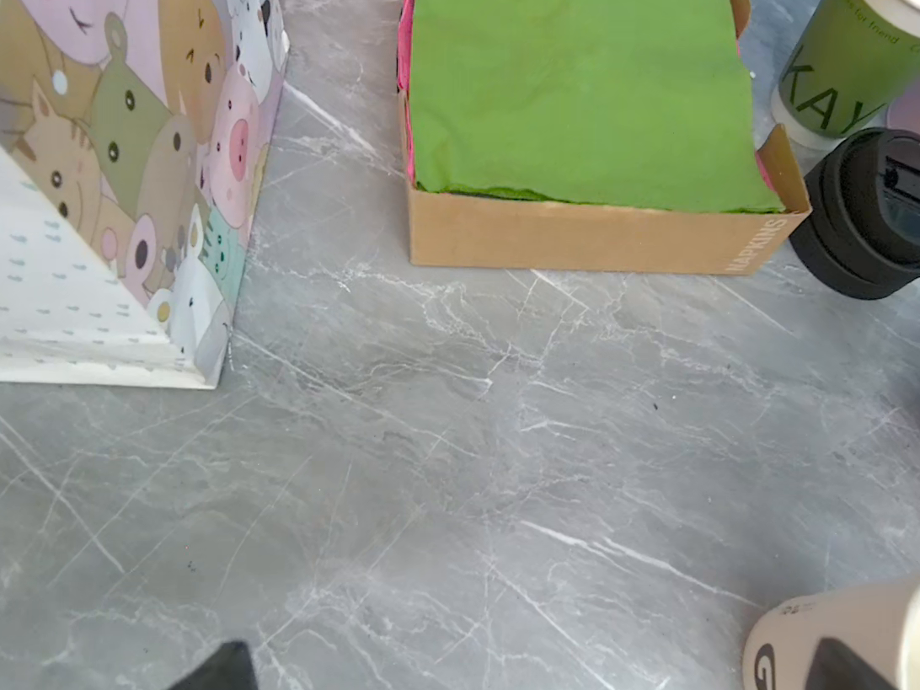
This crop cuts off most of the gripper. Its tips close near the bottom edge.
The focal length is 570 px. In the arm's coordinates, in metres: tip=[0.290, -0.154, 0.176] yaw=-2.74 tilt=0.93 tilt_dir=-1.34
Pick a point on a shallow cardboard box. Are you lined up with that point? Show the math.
Shallow cardboard box: at (467, 231)
Where the gripper would land if it went straight down: (456, 652)
Error right in the image ≈ -0.007 m
Error up in the image ≈ 0.173 m
Image right, in the arm's axes = (cos(yaw), sin(yaw)) = (cos(-2.74), sin(-2.74)) = (-0.920, -0.391)
Image up, in the arm's axes = (-sin(yaw), cos(yaw)) = (0.391, -0.920)
Move = error right × image right + error up × image up = -0.007 × (-0.920, -0.391) + 0.173 × (0.391, -0.920) = (0.074, -0.156) m
New position = tip + move = (0.290, -0.154) + (0.074, -0.156) = (0.364, -0.310) m
Length of the move = √(0.074² + (-0.156)²) = 0.173 m
Lined up (within 0.02 m)? 0.173 ≥ 0.02, so no
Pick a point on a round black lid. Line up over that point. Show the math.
Round black lid: at (900, 182)
Where the gripper would land if it went straight down: (456, 652)
Error right in the image ≈ 0.234 m
Error up in the image ≈ 0.222 m
Image right, in the arm's axes = (cos(yaw), sin(yaw)) = (cos(-2.74), sin(-2.74)) = (-0.920, -0.391)
Image up, in the arm's axes = (-sin(yaw), cos(yaw)) = (0.391, -0.920)
Move = error right × image right + error up × image up = 0.234 × (-0.920, -0.391) + 0.222 × (0.391, -0.920) = (-0.128, -0.296) m
New position = tip + move = (0.290, -0.154) + (-0.128, -0.296) = (0.162, -0.450) m
Length of the move = √((-0.128)² + (-0.296)²) = 0.322 m
Already lined up (within 0.02 m)? 0.322 ≥ 0.02, so no
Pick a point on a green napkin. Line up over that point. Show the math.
Green napkin: at (580, 80)
Where the gripper would land if it went straight down: (456, 652)
Error right in the image ≈ 0.049 m
Error up in the image ≈ 0.264 m
Image right, in the arm's axes = (cos(yaw), sin(yaw)) = (cos(-2.74), sin(-2.74)) = (-0.920, -0.391)
Image up, in the arm's axes = (-sin(yaw), cos(yaw)) = (0.391, -0.920)
Move = error right × image right + error up × image up = 0.049 × (-0.920, -0.391) + 0.264 × (0.391, -0.920) = (0.058, -0.262) m
New position = tip + move = (0.290, -0.154) + (0.058, -0.262) = (0.348, -0.416) m
Length of the move = √(0.058² + (-0.262)²) = 0.268 m
Already lined up (within 0.02 m)? 0.268 ≥ 0.02, so no
